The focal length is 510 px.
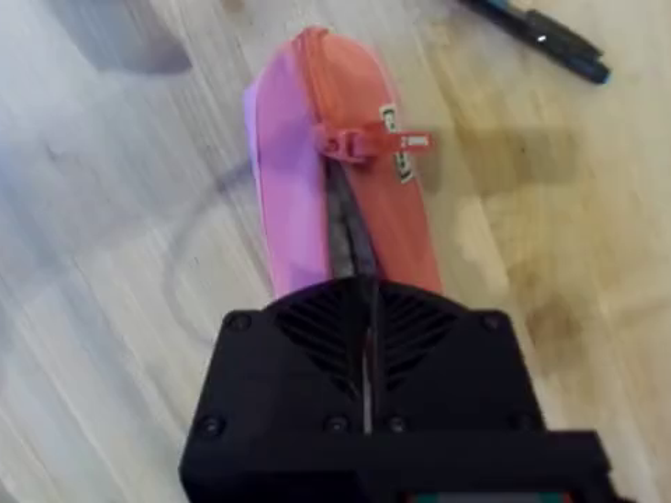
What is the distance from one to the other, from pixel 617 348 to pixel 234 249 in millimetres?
245

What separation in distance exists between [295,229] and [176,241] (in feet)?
0.363

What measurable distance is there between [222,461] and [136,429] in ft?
0.826

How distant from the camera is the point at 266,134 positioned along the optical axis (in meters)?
0.237

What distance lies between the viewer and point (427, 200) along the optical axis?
0.292 metres

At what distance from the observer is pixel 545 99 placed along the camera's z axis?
27.8 cm

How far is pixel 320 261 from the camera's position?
21.6 centimetres

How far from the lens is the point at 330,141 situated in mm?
187

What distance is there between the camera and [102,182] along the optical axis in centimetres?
29.2

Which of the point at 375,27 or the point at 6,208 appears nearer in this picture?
the point at 375,27

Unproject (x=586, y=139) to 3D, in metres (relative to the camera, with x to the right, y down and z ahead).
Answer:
(0.143, -0.064, 0.283)

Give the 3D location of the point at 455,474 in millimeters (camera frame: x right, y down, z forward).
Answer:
(24, 45, 102)

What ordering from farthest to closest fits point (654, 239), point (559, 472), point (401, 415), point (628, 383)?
point (628, 383) > point (654, 239) > point (401, 415) > point (559, 472)

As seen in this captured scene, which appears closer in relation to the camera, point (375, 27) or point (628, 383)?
point (375, 27)

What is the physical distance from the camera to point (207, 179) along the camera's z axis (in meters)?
0.291

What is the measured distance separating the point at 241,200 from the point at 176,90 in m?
0.068

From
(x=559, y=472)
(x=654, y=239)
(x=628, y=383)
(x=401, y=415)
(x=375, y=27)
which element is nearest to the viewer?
(x=559, y=472)

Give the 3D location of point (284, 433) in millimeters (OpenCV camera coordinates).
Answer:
(-12, 42, 118)

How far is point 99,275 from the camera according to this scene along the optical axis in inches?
12.08

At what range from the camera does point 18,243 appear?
30.2 cm

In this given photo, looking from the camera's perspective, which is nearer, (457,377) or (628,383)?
(457,377)

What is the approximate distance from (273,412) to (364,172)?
0.330ft

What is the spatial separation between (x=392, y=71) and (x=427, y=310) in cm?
15.9
